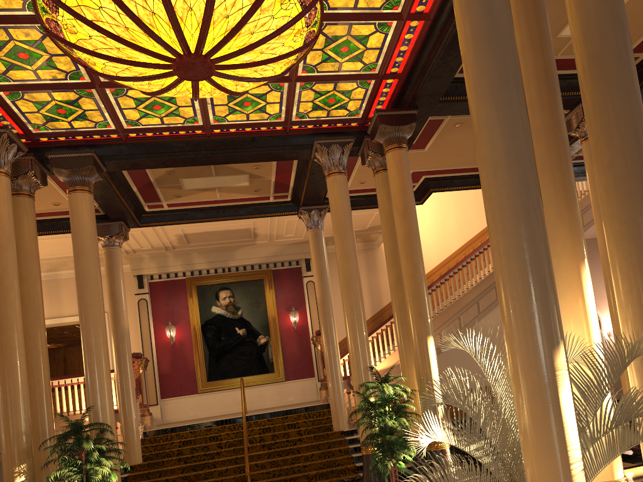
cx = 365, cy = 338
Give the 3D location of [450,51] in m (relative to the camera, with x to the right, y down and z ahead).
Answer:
(1.04, -3.63, 6.92)

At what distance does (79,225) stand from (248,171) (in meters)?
3.44

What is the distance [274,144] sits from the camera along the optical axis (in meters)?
9.02

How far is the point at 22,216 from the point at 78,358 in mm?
14125

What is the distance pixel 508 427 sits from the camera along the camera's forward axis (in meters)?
3.83

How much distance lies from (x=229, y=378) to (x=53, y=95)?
32.9 feet

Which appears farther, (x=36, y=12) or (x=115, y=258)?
(x=115, y=258)

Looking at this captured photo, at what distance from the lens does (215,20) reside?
5.44 meters

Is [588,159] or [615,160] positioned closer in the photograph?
[615,160]

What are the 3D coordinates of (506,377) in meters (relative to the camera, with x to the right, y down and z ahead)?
(0.98, 0.27, 3.75)

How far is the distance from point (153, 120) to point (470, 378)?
928 cm

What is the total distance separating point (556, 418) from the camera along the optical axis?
125 inches

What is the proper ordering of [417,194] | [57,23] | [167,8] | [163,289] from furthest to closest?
[163,289], [417,194], [57,23], [167,8]

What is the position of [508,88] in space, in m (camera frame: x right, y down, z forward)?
(0.86, -1.52, 3.32)

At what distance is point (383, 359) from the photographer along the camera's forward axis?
529 inches

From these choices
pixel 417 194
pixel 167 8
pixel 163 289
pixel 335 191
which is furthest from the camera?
pixel 163 289

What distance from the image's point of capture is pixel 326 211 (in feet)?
39.5

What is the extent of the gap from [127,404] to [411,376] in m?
5.93

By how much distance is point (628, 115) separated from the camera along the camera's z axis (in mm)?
3473

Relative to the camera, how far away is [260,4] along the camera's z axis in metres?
5.43

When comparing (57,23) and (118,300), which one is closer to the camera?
(57,23)

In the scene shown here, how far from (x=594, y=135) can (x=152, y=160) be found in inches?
285

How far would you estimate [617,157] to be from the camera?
3.48 metres
